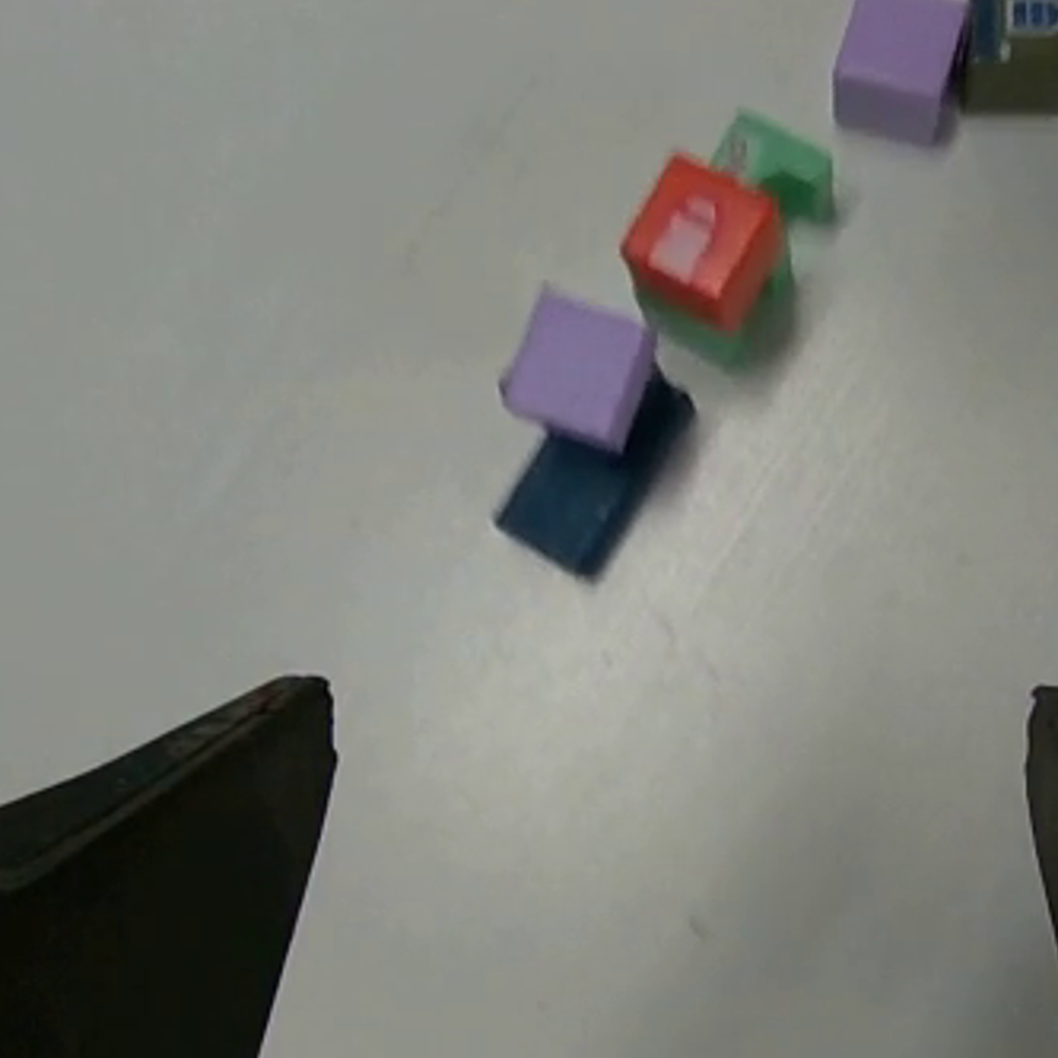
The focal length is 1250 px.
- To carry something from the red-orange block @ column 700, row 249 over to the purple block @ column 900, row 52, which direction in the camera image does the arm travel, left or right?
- right
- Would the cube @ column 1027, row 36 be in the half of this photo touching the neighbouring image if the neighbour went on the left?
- no
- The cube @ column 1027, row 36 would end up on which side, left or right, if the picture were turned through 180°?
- left
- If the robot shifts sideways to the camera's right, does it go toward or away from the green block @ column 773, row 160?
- toward
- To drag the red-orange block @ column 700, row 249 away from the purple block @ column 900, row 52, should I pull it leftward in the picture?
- yes
